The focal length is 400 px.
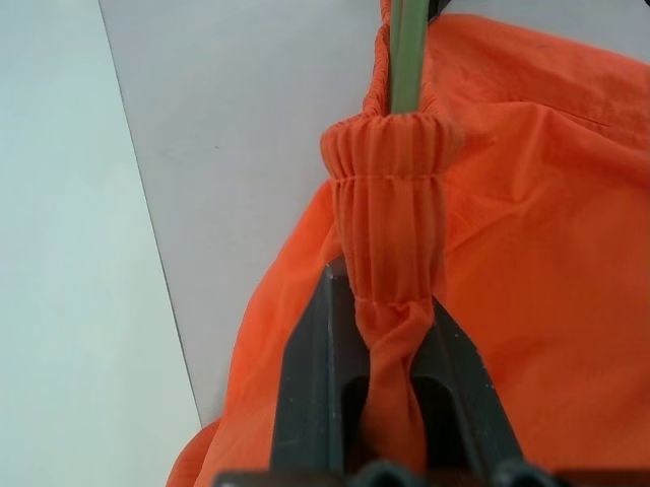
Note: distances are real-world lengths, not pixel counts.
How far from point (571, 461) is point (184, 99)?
40.7cm

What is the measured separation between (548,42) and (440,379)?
250mm

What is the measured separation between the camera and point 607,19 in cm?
27.3

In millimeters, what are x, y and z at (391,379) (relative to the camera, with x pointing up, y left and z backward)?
(-21, -10, -61)

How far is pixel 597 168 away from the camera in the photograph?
0.694 feet

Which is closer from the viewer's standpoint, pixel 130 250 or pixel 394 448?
pixel 394 448

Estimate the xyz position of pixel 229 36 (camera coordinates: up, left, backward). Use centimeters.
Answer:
(20.0, 9.3, -38.4)

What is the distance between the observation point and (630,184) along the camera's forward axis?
21.0 cm

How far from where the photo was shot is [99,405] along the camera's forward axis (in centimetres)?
35.6

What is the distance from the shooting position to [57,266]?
0.40 m

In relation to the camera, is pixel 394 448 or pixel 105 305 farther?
pixel 105 305

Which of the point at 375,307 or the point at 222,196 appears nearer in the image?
the point at 375,307

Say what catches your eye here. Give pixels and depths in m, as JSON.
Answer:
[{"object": "gathered waistband", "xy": [391, 171], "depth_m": 0.061}]

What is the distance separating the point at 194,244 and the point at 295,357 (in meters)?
0.31

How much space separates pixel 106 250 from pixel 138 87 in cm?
17.0

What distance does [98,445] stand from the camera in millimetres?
350

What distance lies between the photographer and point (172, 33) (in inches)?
16.08

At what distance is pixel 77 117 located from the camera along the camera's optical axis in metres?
0.43
